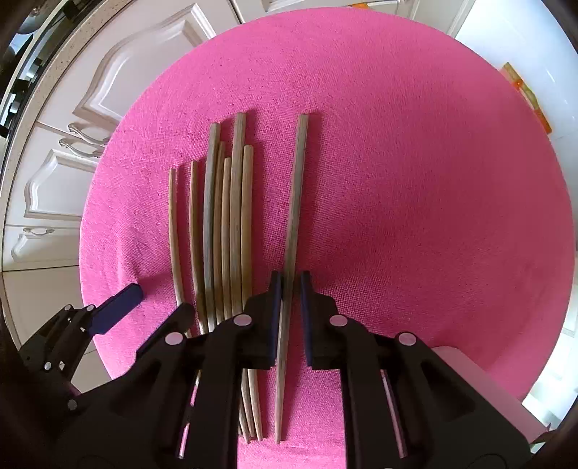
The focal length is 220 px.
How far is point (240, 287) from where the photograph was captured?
129 mm

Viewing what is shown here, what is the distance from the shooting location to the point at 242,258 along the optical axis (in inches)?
5.06

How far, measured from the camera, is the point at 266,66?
5.34 inches

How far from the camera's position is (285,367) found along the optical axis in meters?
0.124

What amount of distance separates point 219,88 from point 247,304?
0.149 metres

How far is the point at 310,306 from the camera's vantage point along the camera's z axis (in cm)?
9.0

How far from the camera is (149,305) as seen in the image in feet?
0.461

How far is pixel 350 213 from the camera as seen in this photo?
0.406 feet

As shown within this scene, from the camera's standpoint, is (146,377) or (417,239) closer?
(146,377)

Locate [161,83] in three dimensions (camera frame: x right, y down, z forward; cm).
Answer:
(-11.9, -12.8, 15.0)

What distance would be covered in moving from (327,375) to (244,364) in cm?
8.5

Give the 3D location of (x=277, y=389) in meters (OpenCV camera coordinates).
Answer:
(-0.008, 0.116, 0.122)

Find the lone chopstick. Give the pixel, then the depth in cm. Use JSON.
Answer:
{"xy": [293, 217], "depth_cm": 12.6}

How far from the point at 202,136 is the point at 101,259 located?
15.1 centimetres

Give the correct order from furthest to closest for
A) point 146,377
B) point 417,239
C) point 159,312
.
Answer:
point 159,312 → point 417,239 → point 146,377

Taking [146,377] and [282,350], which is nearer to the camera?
[146,377]

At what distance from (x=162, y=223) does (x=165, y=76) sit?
140 mm

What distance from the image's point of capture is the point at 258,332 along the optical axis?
7.8 centimetres
